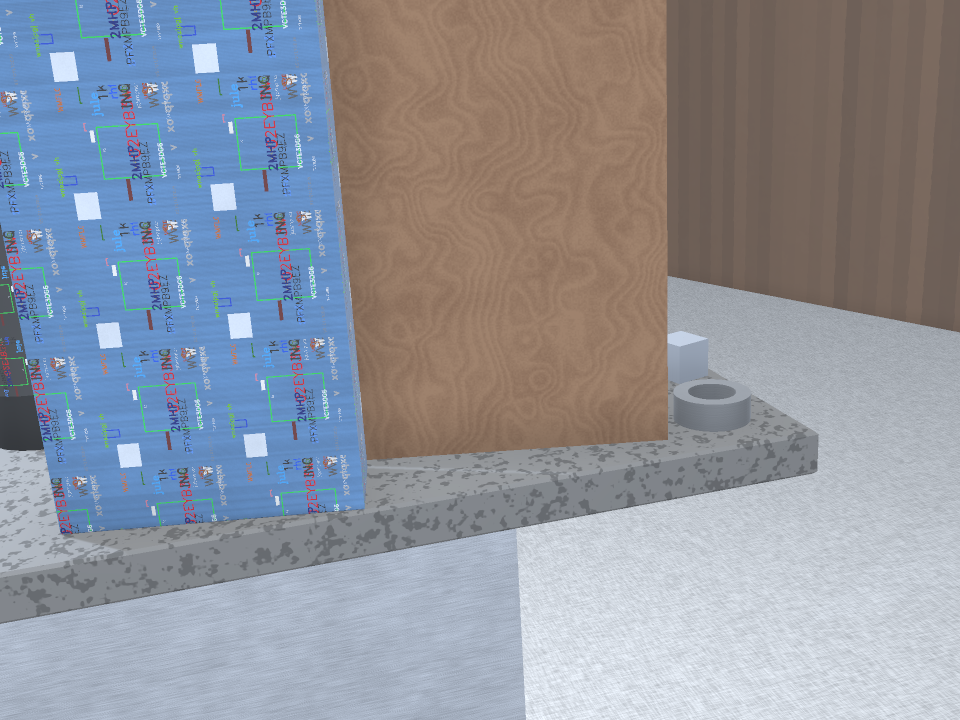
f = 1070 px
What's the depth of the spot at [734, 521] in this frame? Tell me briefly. 2629 mm from the camera.
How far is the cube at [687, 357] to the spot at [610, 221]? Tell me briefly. Around 183 mm.
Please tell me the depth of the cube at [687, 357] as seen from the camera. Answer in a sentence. That's 794 mm.
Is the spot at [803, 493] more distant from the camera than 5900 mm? No
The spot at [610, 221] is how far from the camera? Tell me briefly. Looks like 649 mm.
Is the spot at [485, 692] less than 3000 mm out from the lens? Yes
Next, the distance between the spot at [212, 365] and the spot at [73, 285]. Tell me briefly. About 83 mm, straight-line.
